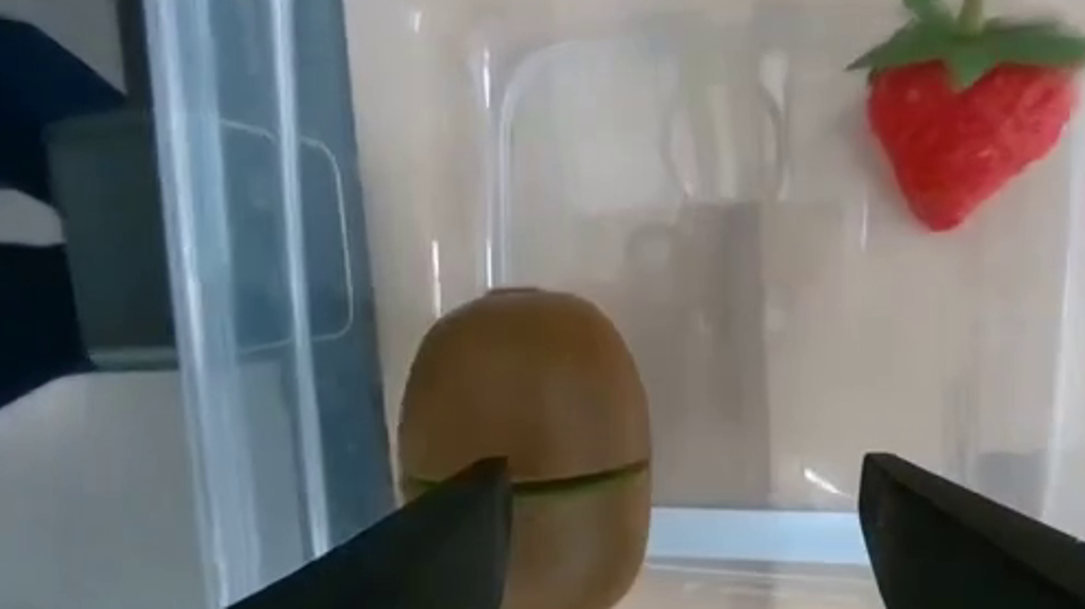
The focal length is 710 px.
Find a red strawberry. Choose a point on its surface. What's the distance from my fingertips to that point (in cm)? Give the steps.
Where the fingertips would meet: pixel (697, 483), depth ≈ 10.9 cm
Red strawberry: pixel (969, 121), depth ≈ 11.5 cm
Forward = object depth - fingertip depth = 11.5 - 10.9 = 0.6 cm
Right of the fingertips ≈ 4.5 cm
Down from the fingertips ≈ -5.8 cm
Straight-line distance = sqrt(forward^2 + right^2 + down^2) = sqrt(0.6^2 + 4.5^2 + (-5.8)^2) = 7.4 cm
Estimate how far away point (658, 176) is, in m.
0.16
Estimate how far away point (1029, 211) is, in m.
0.14
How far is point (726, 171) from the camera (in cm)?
15.3
